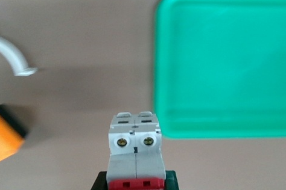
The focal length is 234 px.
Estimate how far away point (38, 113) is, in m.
0.45
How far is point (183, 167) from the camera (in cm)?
52.6
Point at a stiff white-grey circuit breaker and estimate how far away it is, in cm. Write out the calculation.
Location: (135, 172)
Endpoints: (106, 174), (165, 169)
Apparent span = √((165 − 106)² + (174 − 169)²) = 59 px
Real span ≈ 3.5 cm
Distance from the camera = focal length × real span / apparent span = 234 × 3.5 / 59 = 13.9 cm
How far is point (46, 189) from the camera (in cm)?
53.7
